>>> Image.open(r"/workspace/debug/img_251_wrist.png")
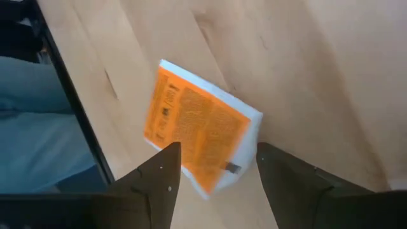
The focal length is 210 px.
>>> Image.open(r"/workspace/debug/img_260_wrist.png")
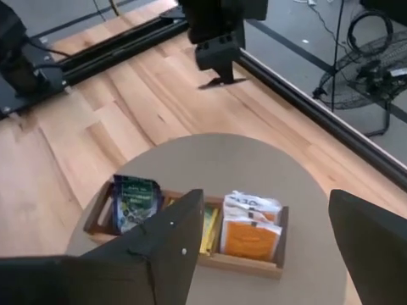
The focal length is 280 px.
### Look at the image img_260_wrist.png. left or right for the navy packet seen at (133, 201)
Left

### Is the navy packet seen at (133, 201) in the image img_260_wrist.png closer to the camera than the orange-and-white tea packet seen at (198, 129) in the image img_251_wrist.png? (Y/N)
N

